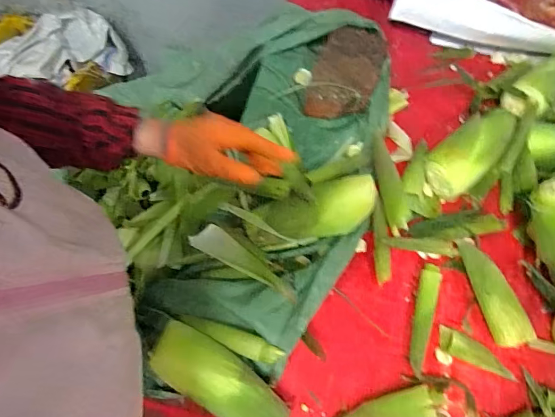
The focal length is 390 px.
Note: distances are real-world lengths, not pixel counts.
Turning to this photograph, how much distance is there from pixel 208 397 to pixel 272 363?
3.56 inches

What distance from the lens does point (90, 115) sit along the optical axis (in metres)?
0.431

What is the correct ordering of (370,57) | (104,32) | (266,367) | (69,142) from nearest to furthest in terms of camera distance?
(69,142)
(266,367)
(370,57)
(104,32)

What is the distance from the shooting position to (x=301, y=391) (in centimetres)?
52.8

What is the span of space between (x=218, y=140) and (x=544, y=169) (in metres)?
0.527

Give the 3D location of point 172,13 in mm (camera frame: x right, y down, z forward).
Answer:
(-402, -748, 1484)

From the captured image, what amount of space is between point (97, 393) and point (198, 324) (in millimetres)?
244

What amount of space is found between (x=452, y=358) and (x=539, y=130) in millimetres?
396

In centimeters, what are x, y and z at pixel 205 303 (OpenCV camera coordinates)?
(-10.0, 13.4, 54.3)

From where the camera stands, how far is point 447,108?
27.57 inches

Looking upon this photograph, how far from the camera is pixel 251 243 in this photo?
58.6cm

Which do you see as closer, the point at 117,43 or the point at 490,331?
the point at 490,331

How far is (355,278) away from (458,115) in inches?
14.12

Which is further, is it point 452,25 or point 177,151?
point 452,25

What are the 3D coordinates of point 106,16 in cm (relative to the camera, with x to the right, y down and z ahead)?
(-66.8, -74.9, 151.5)

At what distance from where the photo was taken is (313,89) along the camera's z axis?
680mm

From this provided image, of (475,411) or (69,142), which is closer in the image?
(69,142)

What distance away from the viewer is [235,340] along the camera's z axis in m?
0.508

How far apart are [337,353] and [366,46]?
0.549 m

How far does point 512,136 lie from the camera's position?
2.078ft

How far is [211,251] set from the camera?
1.895ft

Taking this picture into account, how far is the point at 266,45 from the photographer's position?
2.584 feet

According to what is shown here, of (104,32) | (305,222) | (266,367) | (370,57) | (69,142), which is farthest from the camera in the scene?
(104,32)
